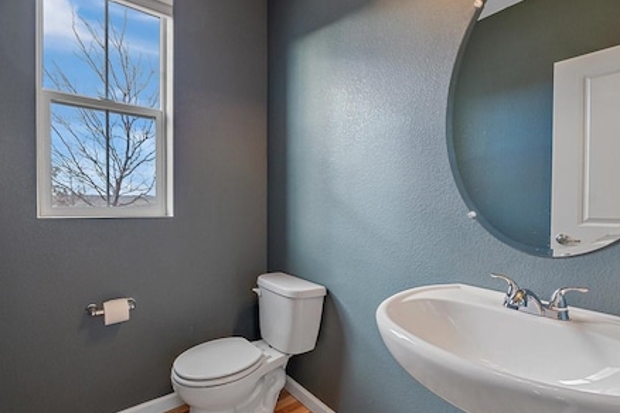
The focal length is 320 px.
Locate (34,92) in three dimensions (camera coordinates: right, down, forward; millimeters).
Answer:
(-1152, -471, 1378)

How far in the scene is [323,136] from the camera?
5.34 ft

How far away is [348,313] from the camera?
148 centimetres

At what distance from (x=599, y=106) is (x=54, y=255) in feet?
6.62

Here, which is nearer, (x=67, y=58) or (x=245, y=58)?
(x=67, y=58)

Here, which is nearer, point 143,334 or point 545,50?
point 545,50

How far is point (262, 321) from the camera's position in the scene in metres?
1.74

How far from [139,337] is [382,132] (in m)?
1.54

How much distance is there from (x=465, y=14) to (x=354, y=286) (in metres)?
1.11

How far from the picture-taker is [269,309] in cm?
168

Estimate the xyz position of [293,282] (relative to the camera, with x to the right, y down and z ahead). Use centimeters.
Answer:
(-8, 41, 168)

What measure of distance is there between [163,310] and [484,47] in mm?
1816

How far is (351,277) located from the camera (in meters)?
1.47

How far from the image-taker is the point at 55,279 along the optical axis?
4.62 ft

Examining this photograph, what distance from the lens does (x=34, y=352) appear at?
136 centimetres

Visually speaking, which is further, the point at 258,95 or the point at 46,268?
the point at 258,95

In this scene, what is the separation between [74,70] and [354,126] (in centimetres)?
134

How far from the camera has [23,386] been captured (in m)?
1.34

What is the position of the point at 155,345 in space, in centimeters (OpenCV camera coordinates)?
(-81, 73, 165)

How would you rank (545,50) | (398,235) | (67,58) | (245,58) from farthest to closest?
1. (245,58)
2. (67,58)
3. (398,235)
4. (545,50)

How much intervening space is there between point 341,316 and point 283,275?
1.52 feet

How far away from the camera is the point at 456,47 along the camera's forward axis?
111 cm

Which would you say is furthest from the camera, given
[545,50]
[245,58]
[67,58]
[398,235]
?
[245,58]
